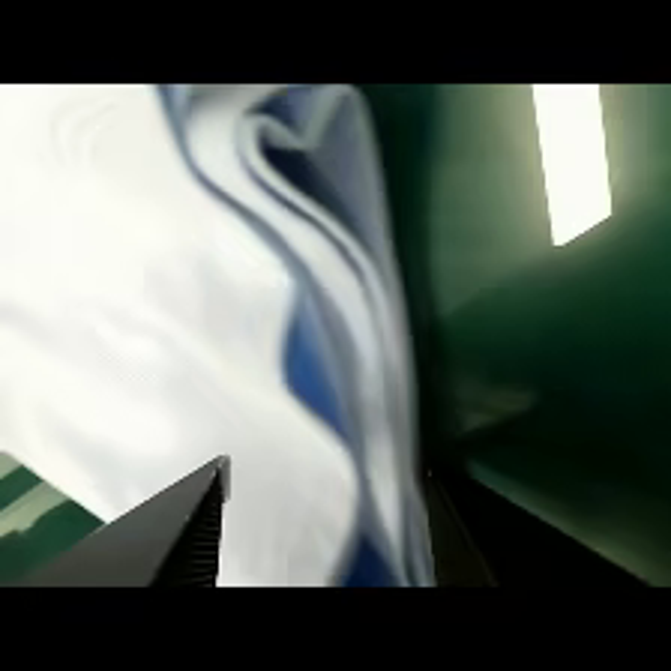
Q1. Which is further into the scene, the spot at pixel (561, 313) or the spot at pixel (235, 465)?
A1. the spot at pixel (235, 465)

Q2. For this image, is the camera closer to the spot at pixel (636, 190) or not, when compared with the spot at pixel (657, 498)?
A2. yes

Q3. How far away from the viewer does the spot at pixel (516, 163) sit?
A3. approximately 12.5 cm

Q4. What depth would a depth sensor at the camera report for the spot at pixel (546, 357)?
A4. approximately 13.9 cm

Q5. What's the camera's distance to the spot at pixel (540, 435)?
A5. approximately 14.8 cm

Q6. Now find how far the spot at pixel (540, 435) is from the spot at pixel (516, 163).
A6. approximately 5.8 cm

